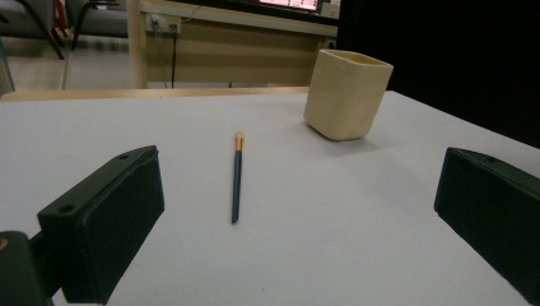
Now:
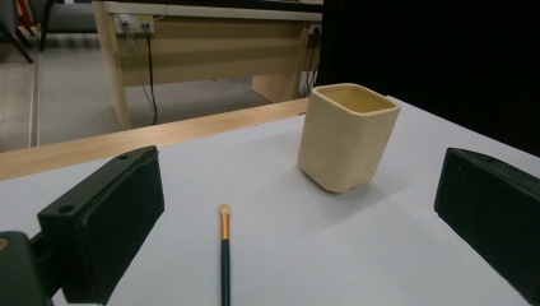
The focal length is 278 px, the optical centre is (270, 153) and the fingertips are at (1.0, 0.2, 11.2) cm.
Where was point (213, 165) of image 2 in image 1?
[229, 112]
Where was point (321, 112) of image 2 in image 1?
[326, 66]
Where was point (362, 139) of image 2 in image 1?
[358, 88]
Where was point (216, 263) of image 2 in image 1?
[230, 165]
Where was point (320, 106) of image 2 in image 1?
[325, 60]
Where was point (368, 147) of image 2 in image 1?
[364, 96]
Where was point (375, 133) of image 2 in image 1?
[369, 84]
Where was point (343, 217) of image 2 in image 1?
[340, 155]
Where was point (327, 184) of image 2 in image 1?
[328, 132]
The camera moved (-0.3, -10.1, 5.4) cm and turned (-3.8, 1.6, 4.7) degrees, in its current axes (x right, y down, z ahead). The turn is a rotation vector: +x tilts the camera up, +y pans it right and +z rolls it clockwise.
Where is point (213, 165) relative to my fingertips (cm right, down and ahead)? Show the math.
In image 1: (229, 112)
Lens distortion: small
Corrected for the turn = (229, 112) rotated by (3.8, -1.6, -4.7) degrees = (216, 97)
Parallax in y = 97 - 165 = -68 px
Pixels from centre = 97 - 153 = -56 px
Depth = (focal length * move down - pixels from centre * move ahead) / parallax = (278 * (-10.1) - (-56) * 5.4) / (-68) = (-2807.8 - (-302.4)) / (-68) = -2505.4 / (-68) = 36.8 cm
Right of the camera = (x - centre x) * depth / focal length = (213 - 270) * 36.8 / 278 = -7.5 cm
Down from the camera = (y - centre y) * depth / focal length = (165 - 153) * 36.8 / 278 = 1.6 cm
Offset = (right, down, depth) - fingertips = (-7.5, 1.6, 36.8) - (1.0, 0.2, 11.2) = (-8.5, 1.4, 25.6) cm
Is that point where the fingertips would close? no
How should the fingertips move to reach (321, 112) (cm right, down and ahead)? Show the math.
In image 1: (326, 66)
Lens distortion: small
Corrected for the turn = (326, 66) rotated by (3.8, -1.6, -4.7) degrees = (311, 42)
Parallax in y = 42 - 112 = -70 px
Pixels from centre = 42 - 153 = -111 px
Depth = (focal length * move down - pixels from centre * move ahead) / parallax = (278 * (-10.1) - (-111) * 5.4) / (-70) = (-2807.8 - (-599.4)) / (-70) = -2208.4 / (-70) = 31.5 cm
Right of the camera = (x - centre x) * depth / focal length = (321 - 270) * 31.5 / 278 = 5.8 cm
Down from the camera = (y - centre y) * depth / focal length = (112 - 153) * 31.5 / 278 = -4.6 cm
Offset = (right, down, depth) - fingertips = (5.8, -4.6, 31.5) - (1.0, 0.2, 11.2) = (4.8, -4.8, 20.3) cm
Is that point where the fingertips would close? no
